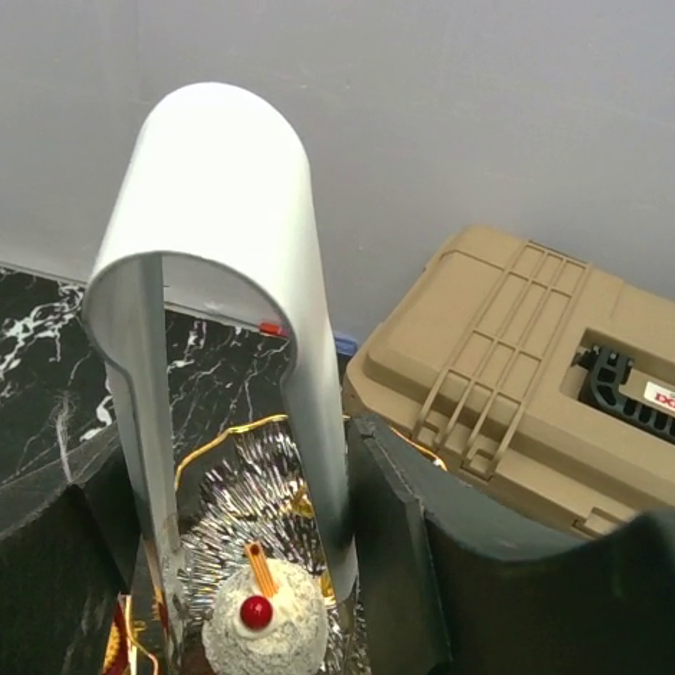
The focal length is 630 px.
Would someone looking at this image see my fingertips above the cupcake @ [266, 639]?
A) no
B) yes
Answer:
B
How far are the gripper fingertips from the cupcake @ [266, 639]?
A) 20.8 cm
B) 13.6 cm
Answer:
B
